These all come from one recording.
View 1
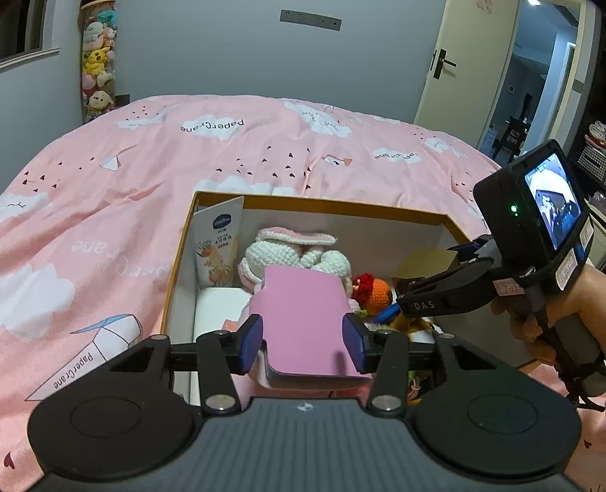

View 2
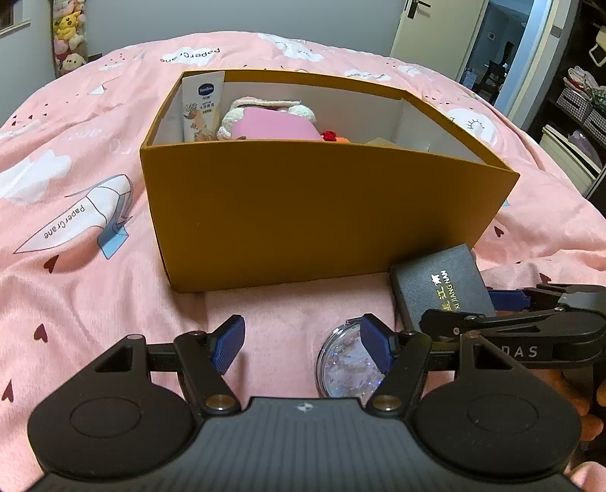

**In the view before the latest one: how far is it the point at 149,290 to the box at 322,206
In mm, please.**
Just about 201 mm.

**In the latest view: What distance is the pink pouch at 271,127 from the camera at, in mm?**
The camera is 220 mm from the pink pouch at 271,127.

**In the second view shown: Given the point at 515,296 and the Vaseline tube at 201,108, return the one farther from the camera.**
The Vaseline tube at 201,108 sits farther back.

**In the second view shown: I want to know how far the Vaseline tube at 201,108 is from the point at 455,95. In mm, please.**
Around 876 mm, point to point.

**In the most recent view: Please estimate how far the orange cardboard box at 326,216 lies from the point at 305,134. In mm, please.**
roughly 96 mm

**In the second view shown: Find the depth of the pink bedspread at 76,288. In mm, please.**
I'd estimate 145 mm.

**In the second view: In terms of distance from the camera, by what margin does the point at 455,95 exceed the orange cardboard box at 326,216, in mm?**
572 mm farther.

